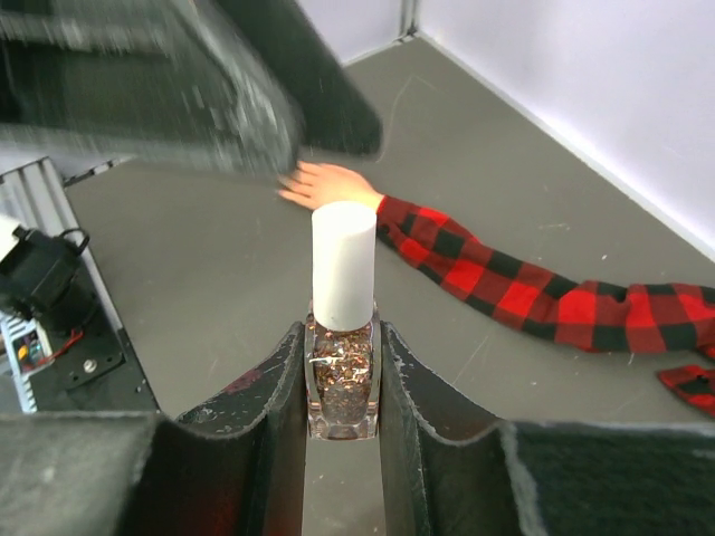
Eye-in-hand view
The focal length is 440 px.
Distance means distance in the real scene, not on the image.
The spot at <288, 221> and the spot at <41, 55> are fifty-four centimetres apart.
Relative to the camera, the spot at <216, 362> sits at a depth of fifty-two centimetres.
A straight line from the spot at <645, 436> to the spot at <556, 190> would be seventy centimetres long.
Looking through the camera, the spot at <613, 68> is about sixty-one centimetres away.
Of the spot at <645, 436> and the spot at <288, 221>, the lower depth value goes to the spot at <645, 436>.
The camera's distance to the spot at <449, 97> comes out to seventy-eight centimetres.
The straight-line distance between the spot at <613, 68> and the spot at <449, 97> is twenty-six centimetres.
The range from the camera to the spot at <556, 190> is sixty-six centimetres.
